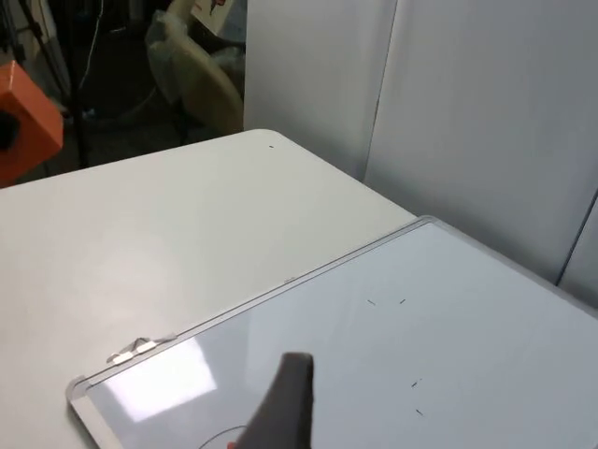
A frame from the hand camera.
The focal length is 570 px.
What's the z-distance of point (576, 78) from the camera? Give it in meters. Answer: 0.706
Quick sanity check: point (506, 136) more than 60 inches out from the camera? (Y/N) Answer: N
